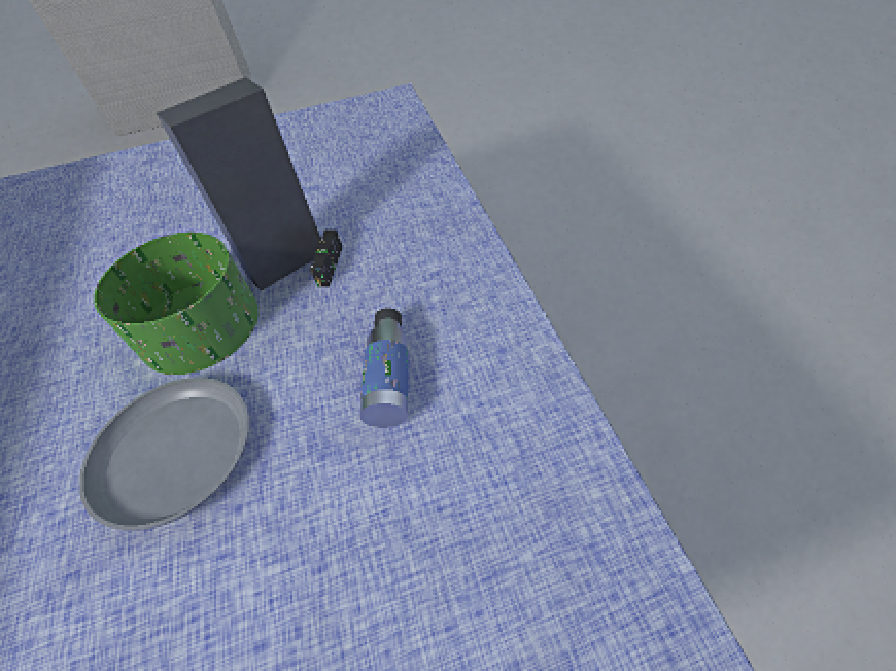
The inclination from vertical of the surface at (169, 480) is 90°.
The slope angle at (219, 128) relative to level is 90°.
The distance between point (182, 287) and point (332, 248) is 193 mm.
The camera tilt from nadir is 38°.
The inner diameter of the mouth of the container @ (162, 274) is 134 mm.
